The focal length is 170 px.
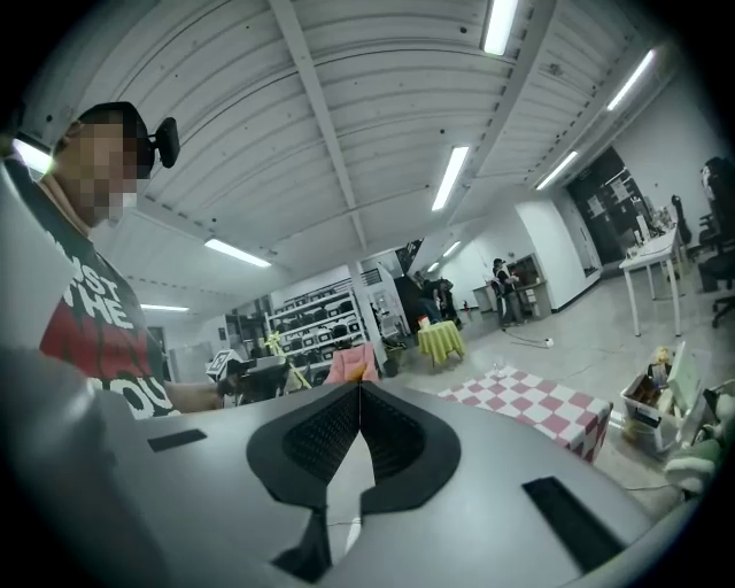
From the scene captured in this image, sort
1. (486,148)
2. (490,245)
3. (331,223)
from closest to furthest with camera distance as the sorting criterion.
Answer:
(486,148) < (331,223) < (490,245)

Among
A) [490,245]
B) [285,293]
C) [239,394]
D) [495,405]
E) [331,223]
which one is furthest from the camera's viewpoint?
[285,293]

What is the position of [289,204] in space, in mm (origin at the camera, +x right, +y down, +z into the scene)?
(-1006, -1152, 2042)

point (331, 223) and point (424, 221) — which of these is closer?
point (331, 223)

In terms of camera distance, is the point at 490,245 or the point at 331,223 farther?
the point at 490,245

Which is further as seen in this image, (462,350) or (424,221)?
(424,221)

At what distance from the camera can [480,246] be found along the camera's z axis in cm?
426.2

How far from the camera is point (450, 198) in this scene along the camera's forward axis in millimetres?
2932

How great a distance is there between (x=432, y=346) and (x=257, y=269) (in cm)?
364.2

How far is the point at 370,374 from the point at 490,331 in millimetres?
3088

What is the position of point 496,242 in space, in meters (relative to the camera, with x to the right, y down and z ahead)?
(3.188, -1.222, 3.616)

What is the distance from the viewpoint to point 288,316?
135.08 inches

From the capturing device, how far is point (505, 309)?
10.064 ft

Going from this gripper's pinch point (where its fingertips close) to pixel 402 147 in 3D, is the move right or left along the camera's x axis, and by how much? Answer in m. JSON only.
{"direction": "right", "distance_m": 0.419}

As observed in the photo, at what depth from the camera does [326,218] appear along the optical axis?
8.398 ft

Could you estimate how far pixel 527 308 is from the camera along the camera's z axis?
2.96m

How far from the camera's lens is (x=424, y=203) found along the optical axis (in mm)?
2968

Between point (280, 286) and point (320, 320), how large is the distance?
1.49 metres

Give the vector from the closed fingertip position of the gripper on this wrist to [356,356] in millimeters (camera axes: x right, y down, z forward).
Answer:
(-136, 855, 2281)

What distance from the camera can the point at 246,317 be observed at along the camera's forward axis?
581.9 cm

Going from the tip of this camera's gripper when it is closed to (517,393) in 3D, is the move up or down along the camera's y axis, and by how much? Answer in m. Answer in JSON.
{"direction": "down", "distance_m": 0.369}

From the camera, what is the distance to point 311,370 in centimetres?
314.5

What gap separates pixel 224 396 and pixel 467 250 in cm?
578.8

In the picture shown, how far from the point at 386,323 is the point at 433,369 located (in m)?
1.71

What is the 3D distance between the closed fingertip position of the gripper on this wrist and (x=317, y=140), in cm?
197.4

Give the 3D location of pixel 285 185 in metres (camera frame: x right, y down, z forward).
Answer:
(-0.932, -1.232, 1.713)

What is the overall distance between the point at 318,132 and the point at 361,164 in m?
0.66
